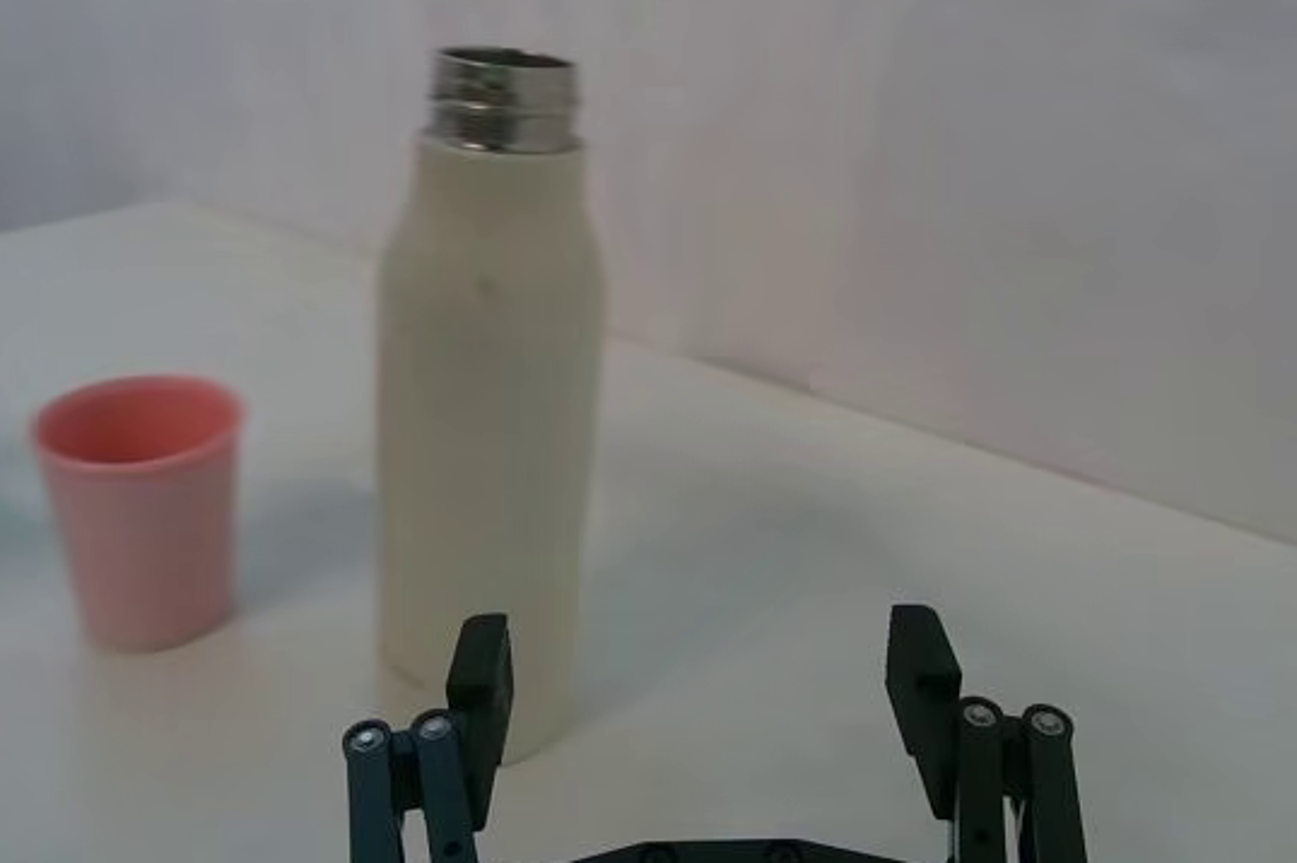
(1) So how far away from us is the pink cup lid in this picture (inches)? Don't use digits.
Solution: twelve inches
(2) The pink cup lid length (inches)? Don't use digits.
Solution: four inches
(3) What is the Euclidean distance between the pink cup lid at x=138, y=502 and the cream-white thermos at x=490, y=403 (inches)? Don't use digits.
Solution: six inches
